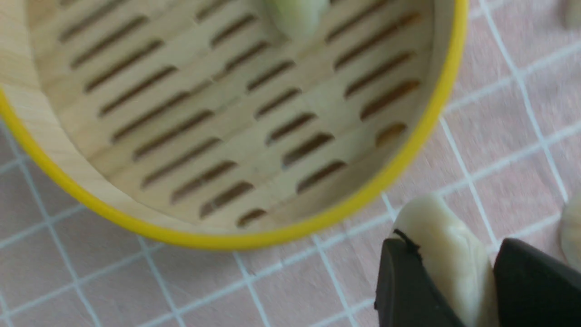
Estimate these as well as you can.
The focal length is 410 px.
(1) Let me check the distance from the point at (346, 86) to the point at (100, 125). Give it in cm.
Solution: 12.7 cm
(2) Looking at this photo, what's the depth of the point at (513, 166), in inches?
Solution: 9.8 in
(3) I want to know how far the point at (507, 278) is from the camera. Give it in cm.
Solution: 10.5 cm
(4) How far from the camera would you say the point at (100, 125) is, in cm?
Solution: 21.0 cm
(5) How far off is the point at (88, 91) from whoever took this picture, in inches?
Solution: 8.4 in
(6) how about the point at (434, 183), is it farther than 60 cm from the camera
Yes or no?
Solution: No
